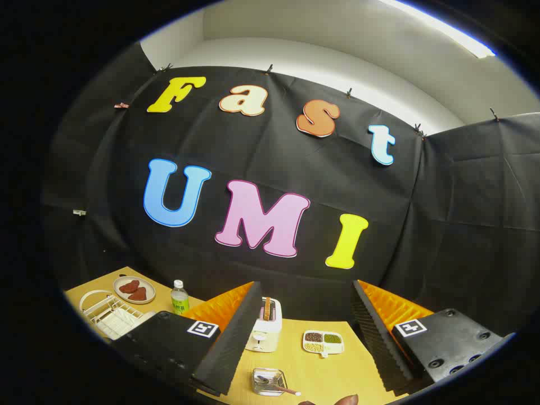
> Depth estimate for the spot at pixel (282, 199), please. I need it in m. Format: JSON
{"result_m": 0.750}
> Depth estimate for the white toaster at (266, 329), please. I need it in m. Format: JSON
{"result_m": 0.374}
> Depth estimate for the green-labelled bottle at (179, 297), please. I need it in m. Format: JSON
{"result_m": 0.444}
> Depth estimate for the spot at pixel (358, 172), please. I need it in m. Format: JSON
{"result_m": 0.786}
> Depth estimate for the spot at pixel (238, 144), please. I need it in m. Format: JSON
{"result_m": 0.755}
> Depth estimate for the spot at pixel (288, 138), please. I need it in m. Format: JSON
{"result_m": 0.768}
